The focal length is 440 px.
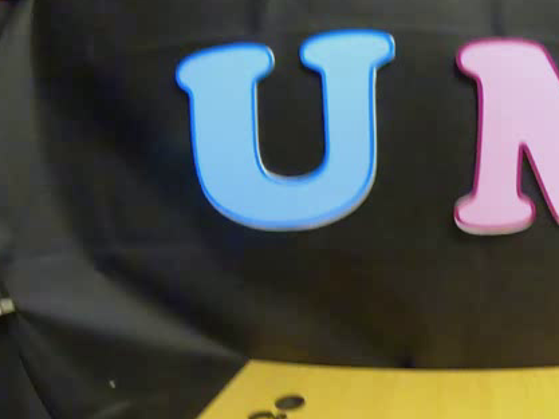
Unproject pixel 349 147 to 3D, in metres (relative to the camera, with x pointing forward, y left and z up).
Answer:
(0.608, -0.096, 0.100)

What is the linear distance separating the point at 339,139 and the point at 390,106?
0.090 meters

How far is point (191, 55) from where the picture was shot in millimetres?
671

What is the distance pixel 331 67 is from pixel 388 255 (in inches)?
12.97

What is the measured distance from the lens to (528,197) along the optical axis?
1.730 feet

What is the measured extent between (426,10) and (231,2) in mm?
314

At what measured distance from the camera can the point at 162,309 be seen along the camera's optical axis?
79.9cm

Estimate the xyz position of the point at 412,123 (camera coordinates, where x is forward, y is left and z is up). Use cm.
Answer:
(57.1, -17.8, 13.8)

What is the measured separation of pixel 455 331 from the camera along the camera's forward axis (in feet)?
2.116

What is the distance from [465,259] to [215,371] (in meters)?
0.550

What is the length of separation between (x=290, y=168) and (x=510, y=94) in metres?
0.338

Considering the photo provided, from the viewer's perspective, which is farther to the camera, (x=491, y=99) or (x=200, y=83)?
(x=200, y=83)

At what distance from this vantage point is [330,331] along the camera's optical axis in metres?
0.730

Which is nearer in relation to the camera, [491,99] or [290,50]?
[491,99]

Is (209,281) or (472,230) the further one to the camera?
(209,281)

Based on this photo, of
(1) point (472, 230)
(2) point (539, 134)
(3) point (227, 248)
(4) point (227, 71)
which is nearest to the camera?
(2) point (539, 134)

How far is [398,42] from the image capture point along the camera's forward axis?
0.554m

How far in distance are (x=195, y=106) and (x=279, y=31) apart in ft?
0.605

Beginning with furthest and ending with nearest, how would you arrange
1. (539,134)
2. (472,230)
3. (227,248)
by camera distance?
1. (227,248)
2. (472,230)
3. (539,134)

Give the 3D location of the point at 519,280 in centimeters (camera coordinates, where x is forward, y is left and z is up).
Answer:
(56.8, -36.0, -12.4)

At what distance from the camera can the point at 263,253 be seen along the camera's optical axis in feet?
2.343

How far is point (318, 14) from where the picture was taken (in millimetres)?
586

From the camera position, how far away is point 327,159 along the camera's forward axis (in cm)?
62.3
